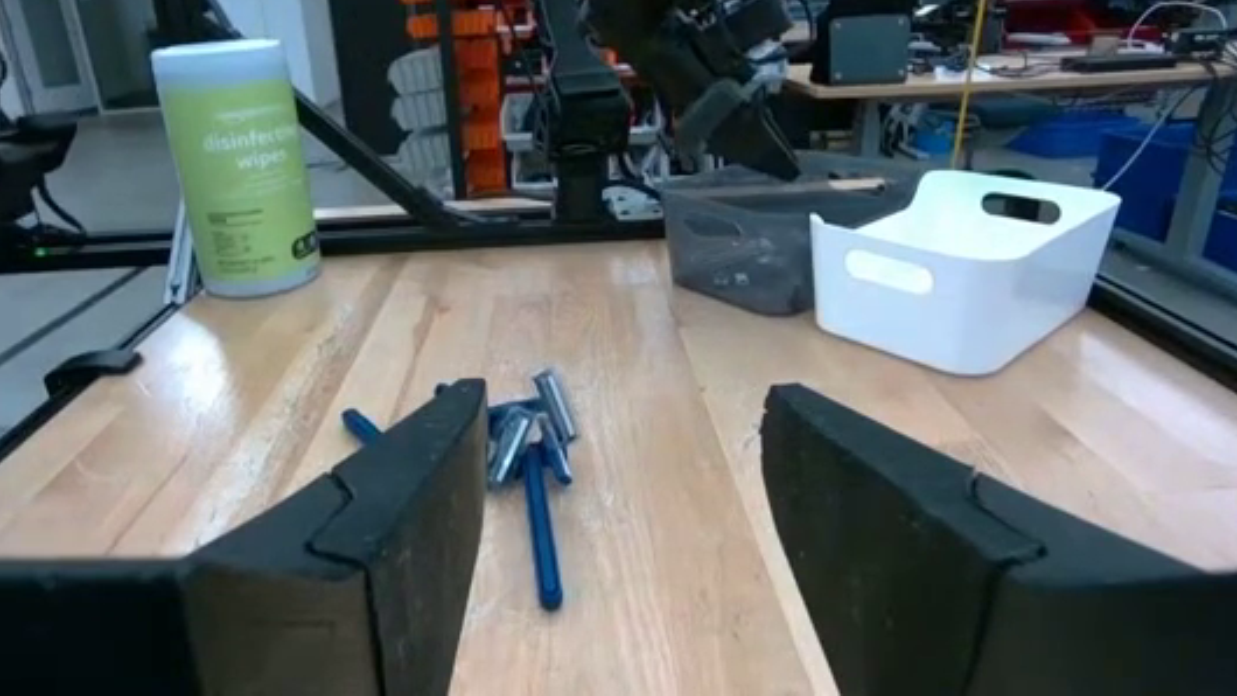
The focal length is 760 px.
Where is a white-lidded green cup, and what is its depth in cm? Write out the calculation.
Pixel: (220, 78)
Opposite edges: (214, 42), (270, 293)
Apparent size = √((270 - 214)² + (293 - 42)²) = 257 px
Physical size ≈ 21.0 cm
Distance = focal length · physical size / apparent size = 760 · 21.0 / 257 = 62.1 cm
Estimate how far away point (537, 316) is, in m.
0.599
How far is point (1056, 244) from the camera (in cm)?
46.7
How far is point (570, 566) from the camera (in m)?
0.338
